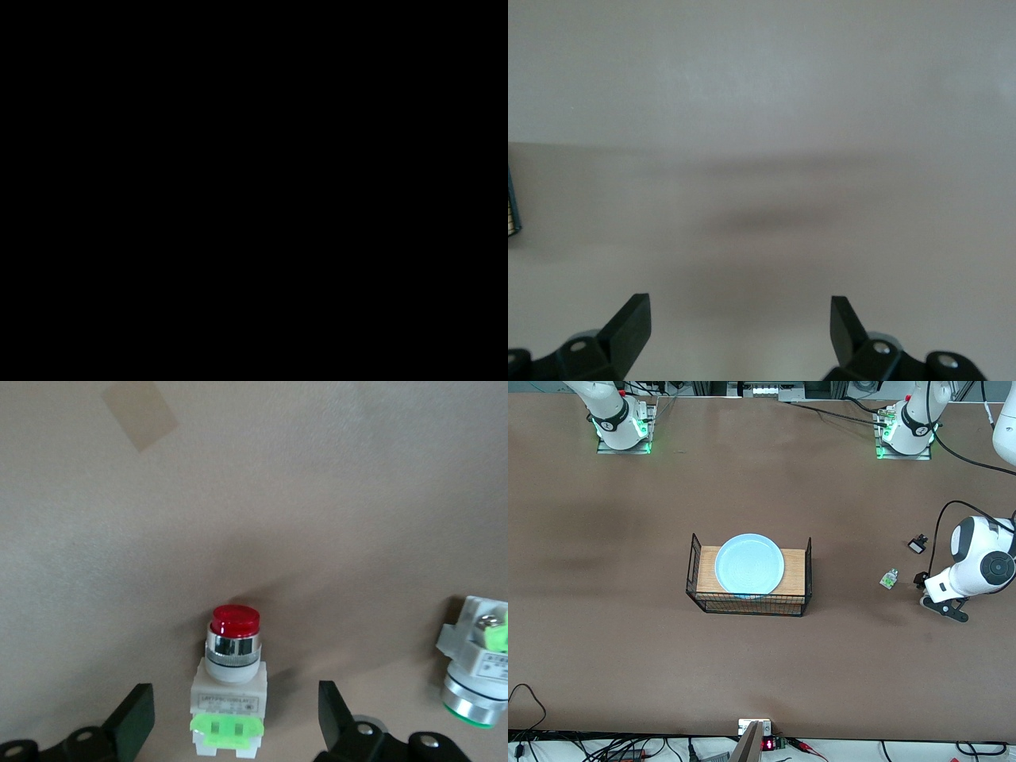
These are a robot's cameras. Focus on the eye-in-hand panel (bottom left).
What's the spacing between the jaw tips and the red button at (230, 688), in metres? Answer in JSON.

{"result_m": 0.016}

